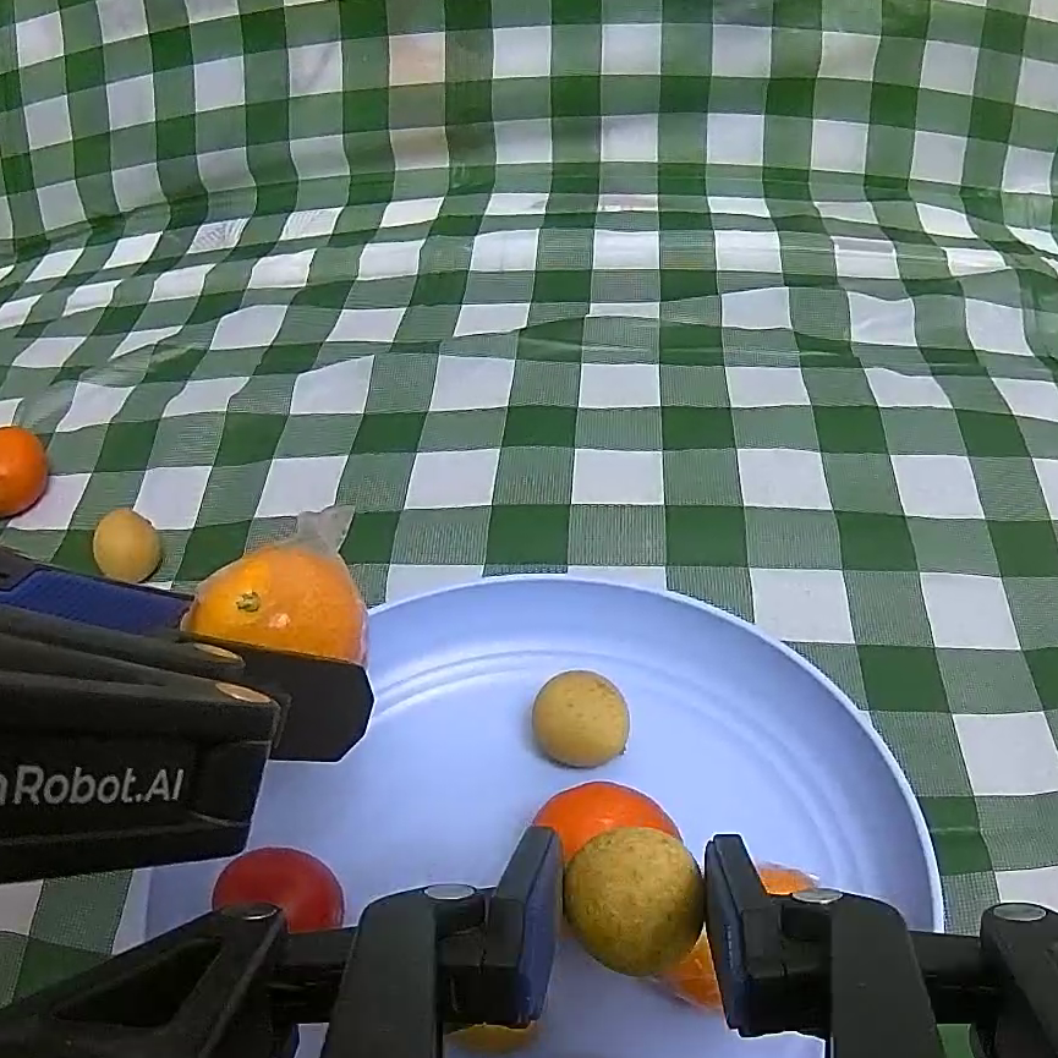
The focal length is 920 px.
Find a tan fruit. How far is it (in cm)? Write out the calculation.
Position in the image: (632, 892)
Edge pixels: (634, 828), (634, 975)
Size in the image = 975 - 828 = 147 px
True size ≈ 2.3 cm
Distance from the camera = focal length * true size / size in the image = 920 * 2.3 / 147 = 14.4 cm
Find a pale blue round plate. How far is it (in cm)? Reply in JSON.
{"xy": [749, 744], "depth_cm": 26.2}
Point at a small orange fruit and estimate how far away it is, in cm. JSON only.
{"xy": [286, 595], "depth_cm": 16.3}
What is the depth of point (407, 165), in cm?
48.8
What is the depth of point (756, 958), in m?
0.10
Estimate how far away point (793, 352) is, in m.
0.40
